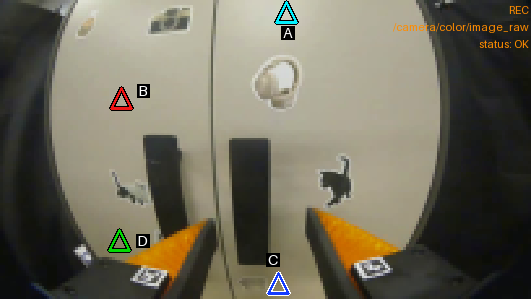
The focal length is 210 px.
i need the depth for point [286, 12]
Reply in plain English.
The z-distance from the camera to point [286, 12] is 192 mm.
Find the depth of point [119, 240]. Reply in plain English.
Point [119, 240] is at a depth of 243 mm.
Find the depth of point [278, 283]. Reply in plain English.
The z-distance from the camera to point [278, 283] is 260 mm.
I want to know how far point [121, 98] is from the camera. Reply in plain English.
Point [121, 98] sits 208 mm from the camera.
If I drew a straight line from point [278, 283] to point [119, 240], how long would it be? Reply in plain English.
The distance from point [278, 283] to point [119, 240] is 261 mm.
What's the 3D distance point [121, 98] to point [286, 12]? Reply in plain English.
Measured in 3D, the distance from point [121, 98] to point [286, 12] is 238 mm.
